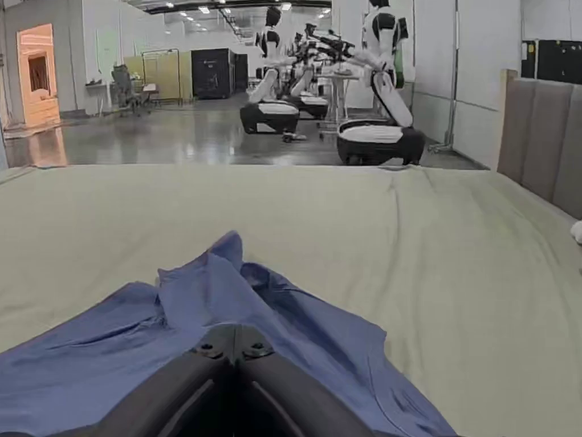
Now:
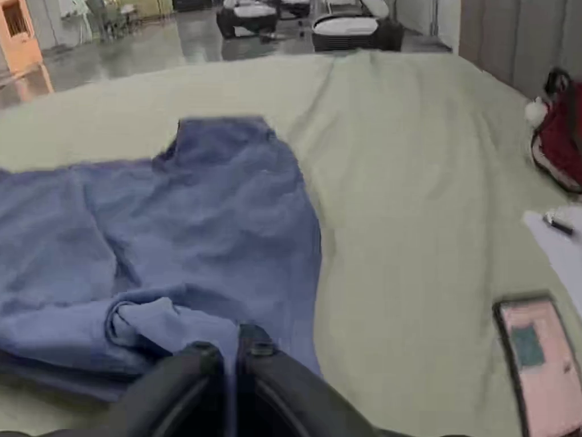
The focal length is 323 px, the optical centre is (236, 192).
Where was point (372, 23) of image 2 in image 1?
[397, 131]
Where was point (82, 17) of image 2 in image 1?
[106, 88]
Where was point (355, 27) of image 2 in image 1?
[381, 135]
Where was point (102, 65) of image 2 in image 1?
[118, 140]
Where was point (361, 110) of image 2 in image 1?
[442, 232]
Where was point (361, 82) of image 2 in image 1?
[428, 201]
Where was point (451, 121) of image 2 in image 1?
[518, 242]
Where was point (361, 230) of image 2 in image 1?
[487, 352]
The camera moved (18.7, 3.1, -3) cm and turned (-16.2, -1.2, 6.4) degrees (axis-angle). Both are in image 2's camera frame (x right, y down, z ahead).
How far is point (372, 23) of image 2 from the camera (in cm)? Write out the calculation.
Match in image 1: (397, 131)
Lens distortion: too large to triangulate
Depth by eye ≈ 205.3 cm
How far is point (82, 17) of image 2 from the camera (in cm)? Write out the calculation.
Match in image 1: (106, 88)
Lens distortion: too large to triangulate
Depth by eye ≈ 566.1 cm
